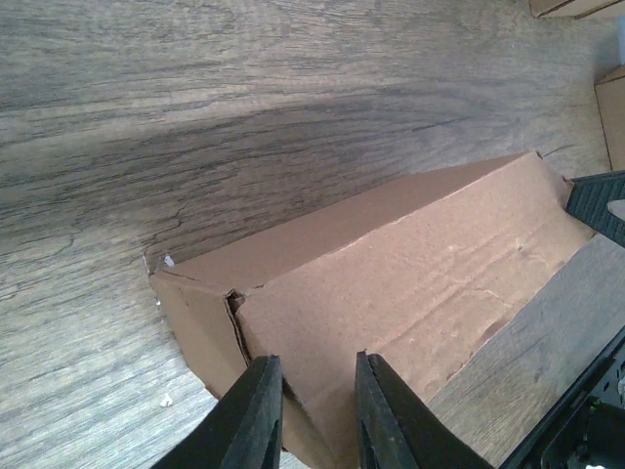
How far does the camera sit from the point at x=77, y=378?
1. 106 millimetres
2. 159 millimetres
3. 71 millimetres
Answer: 2. 159 millimetres
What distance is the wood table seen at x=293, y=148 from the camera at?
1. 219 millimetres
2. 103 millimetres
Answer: 1. 219 millimetres
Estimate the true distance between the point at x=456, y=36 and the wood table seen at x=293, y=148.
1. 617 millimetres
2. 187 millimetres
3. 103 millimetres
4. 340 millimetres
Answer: 2. 187 millimetres
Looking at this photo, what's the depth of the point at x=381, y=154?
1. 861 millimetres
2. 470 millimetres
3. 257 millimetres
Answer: 3. 257 millimetres
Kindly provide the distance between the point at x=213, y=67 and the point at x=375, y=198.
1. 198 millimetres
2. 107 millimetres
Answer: 2. 107 millimetres
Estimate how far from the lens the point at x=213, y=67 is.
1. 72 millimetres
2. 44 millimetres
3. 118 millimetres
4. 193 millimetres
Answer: 4. 193 millimetres
